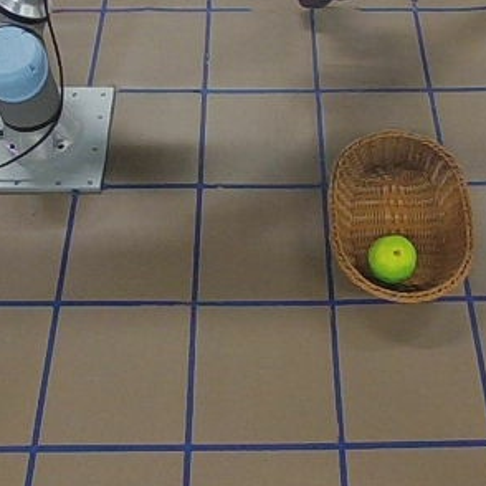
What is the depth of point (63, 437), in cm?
95.4
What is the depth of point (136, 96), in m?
1.295
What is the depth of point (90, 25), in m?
1.397
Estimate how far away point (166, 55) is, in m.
1.354
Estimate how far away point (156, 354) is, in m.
1.017
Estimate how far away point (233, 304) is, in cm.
106.0
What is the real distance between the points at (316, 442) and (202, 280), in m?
0.333
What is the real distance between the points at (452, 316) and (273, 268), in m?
0.318
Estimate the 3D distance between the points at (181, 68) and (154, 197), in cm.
33.2
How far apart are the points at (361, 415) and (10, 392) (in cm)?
56.6
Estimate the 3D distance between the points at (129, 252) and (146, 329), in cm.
15.4
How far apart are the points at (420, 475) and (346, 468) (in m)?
0.112
